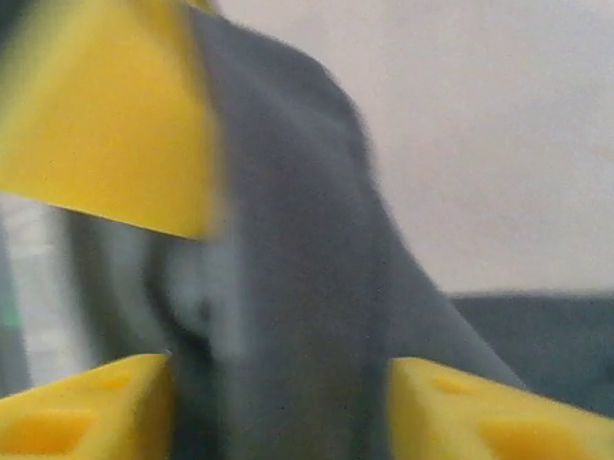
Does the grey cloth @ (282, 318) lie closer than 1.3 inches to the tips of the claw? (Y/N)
Y.

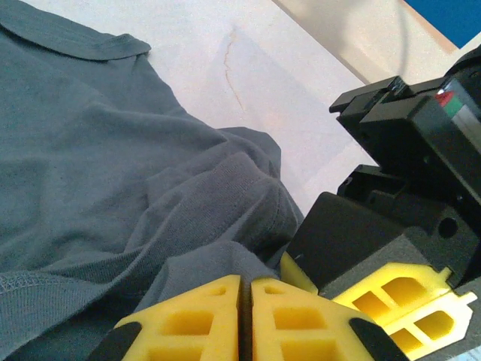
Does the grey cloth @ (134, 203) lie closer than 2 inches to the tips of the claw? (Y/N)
N.

